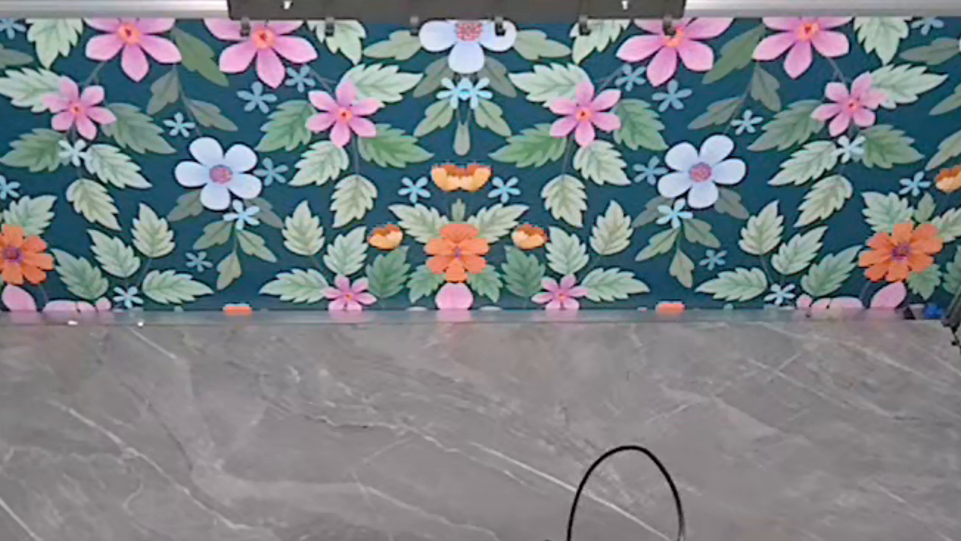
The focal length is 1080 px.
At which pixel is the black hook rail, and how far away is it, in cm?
(326, 3), 94.0 cm
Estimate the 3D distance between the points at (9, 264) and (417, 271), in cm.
45.9
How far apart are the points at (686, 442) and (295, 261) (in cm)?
47.0
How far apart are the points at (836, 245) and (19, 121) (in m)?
0.88
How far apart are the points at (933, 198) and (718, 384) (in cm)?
29.8
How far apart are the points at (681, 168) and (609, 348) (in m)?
0.21
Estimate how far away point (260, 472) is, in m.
1.10
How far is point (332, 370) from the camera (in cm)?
119.2
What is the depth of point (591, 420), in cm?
114.6
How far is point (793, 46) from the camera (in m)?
1.01
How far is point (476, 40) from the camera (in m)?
1.00
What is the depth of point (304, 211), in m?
1.17
